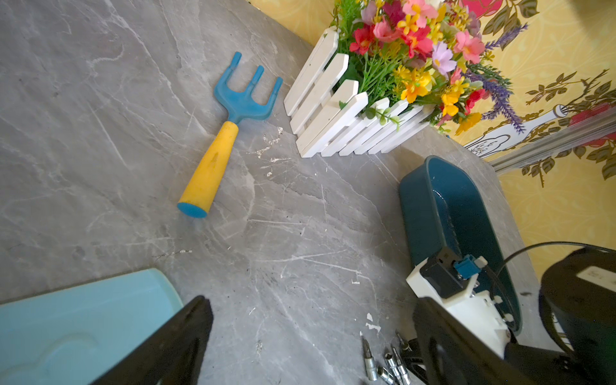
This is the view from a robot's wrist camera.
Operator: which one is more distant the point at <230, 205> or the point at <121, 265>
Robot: point at <230, 205>
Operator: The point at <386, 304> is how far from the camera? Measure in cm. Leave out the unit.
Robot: 27.8
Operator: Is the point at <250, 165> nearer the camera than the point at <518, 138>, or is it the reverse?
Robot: point at <250, 165>
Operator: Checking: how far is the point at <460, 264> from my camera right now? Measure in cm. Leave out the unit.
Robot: 21.2
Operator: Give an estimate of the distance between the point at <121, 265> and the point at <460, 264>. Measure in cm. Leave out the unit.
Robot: 29.6
